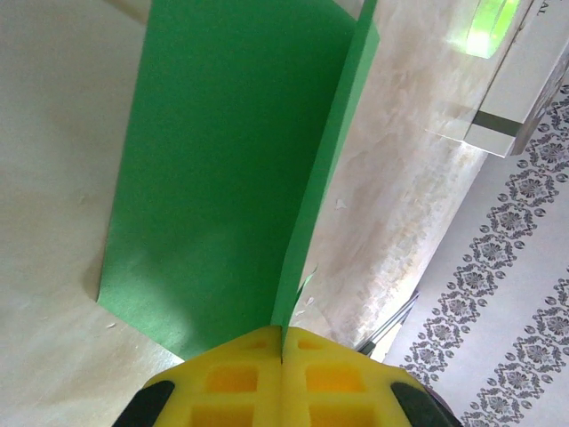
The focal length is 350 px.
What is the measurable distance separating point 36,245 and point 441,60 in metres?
0.218

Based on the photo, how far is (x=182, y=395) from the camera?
0.197 ft

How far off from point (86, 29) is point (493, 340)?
28.47 inches

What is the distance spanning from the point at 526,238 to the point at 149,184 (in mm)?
643

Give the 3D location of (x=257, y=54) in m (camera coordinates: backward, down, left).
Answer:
(-0.087, -0.041, 0.005)

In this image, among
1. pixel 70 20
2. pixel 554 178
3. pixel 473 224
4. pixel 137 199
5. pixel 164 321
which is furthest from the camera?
pixel 473 224

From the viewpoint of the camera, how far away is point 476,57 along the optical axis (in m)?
0.250

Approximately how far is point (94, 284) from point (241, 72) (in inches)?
2.64

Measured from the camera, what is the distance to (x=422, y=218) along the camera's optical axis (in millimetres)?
370

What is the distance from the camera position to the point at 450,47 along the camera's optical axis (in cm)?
20.4

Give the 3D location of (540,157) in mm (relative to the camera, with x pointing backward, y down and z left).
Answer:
(-540, -93, -408)

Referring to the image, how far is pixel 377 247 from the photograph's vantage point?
290mm

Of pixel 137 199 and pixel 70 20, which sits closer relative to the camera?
pixel 70 20

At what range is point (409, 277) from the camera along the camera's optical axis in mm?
497

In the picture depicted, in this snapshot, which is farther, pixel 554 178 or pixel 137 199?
pixel 554 178

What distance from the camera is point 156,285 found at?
0.104m

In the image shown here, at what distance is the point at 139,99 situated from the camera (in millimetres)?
77

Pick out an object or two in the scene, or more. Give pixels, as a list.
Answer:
- sheet [222, 160]
